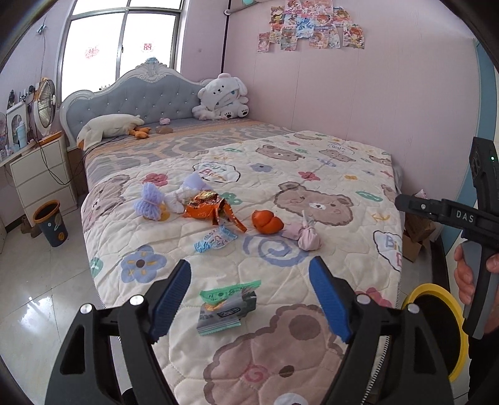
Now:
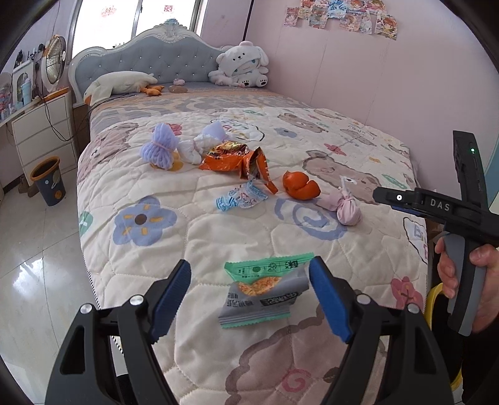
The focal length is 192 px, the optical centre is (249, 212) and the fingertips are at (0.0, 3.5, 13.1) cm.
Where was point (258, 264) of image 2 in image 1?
[222, 291]
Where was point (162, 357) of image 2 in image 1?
[160, 357]
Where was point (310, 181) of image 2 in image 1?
[274, 217]
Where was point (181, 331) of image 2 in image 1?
[172, 338]
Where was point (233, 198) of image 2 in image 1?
[207, 242]
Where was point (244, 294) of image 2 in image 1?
[207, 310]
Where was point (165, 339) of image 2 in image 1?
[163, 344]
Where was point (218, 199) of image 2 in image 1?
[195, 244]
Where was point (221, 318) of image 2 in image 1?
[198, 328]
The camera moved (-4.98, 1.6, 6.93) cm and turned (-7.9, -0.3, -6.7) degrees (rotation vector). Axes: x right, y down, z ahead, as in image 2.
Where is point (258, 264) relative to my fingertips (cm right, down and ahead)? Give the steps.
In image 1: (222, 291)
Lens distortion: too large to triangulate
Estimated depth ≈ 13.5 cm
Right of the camera ≈ 0.7 cm
Down from the camera ≈ 3.8 cm
From the fingertips = (right, down, depth) - fingertips = (0.7, 3.8, 13.5) - (0.0, 3.5, 13.1) = (0.7, 0.3, 0.4) cm
Between the fingers? yes
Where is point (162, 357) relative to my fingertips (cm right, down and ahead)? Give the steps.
In image 1: (160, 357)
Lens distortion: too large to triangulate
Estimated depth ≈ 11.1 cm
Right of the camera ≈ -7.2 cm
Down from the camera ≈ 11.9 cm
From the fingertips = (right, down, depth) - fingertips = (-7.2, 11.9, 11.1) - (0.0, 3.5, 13.1) = (-7.2, 8.4, -2.0) cm
Between the fingers? no
